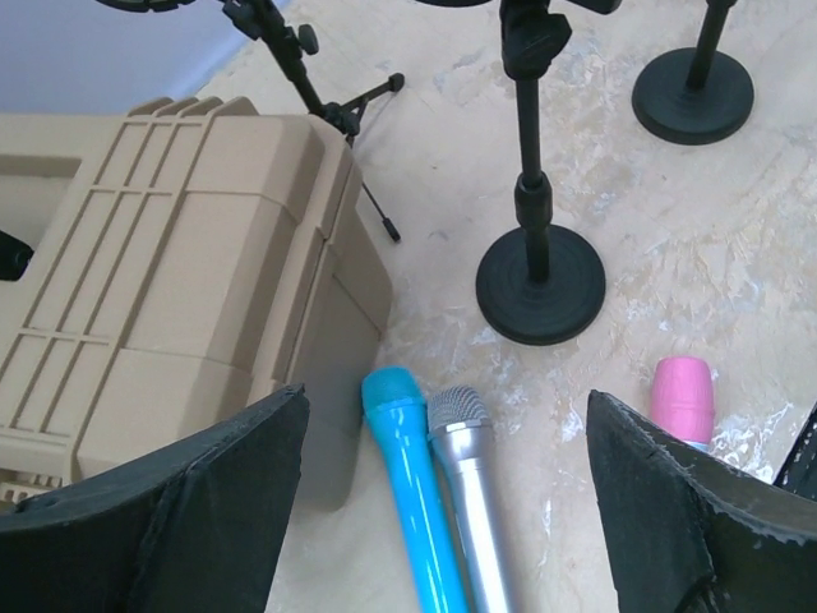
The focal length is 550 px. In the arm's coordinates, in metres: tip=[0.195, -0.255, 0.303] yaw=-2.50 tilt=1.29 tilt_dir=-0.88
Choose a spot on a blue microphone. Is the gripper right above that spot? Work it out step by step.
Blue microphone: pixel (419, 499)
Going straight down, the gripper lands at: (527, 508)
Offset right in the image ~ -0.073 m
Offset up in the image ~ 0.004 m
Image right, in the arm's axes = (cos(yaw), sin(yaw)) = (cos(-2.50), sin(-2.50)) = (-0.801, -0.598)
Image up, in the arm's axes = (-sin(yaw), cos(yaw)) = (0.598, -0.801)
Move = offset right * image right + offset up * image up = -0.073 * (-0.801, -0.598) + 0.004 * (0.598, -0.801) = (0.061, 0.040) m
Target = tip + move = (0.195, -0.255) + (0.061, 0.040) = (0.256, -0.215) m
Length of the move = sqrt(0.061**2 + 0.040**2) = 0.073 m
Lined up (within 0.02 m)? 0.073 >= 0.02, so no
